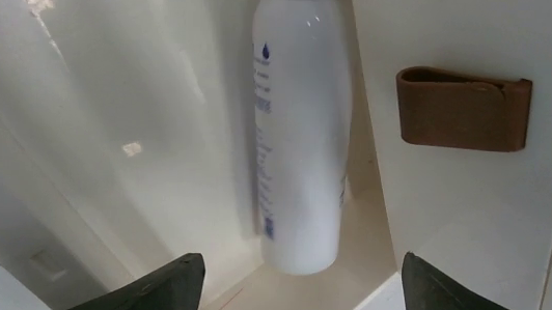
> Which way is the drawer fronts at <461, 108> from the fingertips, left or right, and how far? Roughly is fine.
0.05 m right
